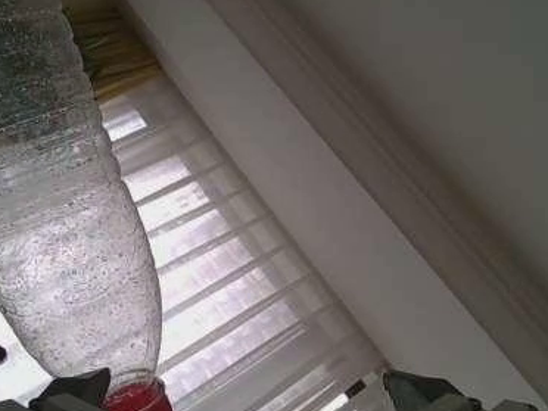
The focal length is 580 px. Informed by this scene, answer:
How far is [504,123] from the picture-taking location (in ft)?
6.296

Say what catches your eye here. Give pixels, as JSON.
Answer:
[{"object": "cap", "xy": [134, 402]}]

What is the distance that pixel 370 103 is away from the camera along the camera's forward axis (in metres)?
2.323

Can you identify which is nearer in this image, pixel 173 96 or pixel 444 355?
pixel 444 355

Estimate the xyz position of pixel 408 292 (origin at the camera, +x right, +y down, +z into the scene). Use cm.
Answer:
(51.0, 33.5, 223.3)

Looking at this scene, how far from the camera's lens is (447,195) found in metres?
2.180

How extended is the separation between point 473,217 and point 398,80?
0.570 metres

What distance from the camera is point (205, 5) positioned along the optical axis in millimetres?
2478

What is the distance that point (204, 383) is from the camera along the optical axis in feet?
8.265

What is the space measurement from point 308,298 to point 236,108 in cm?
99.3

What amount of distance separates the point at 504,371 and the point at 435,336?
29.9cm

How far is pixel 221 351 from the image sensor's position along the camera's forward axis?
103.07 inches

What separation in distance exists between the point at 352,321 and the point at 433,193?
96.1 centimetres

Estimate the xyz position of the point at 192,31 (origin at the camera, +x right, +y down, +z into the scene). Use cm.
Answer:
(-38.0, -79.9, 269.1)

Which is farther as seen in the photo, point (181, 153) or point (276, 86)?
point (181, 153)

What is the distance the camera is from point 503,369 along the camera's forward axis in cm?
199.1

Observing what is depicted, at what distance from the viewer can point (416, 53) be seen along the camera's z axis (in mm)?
2083

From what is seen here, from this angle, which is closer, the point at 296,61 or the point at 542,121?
the point at 542,121
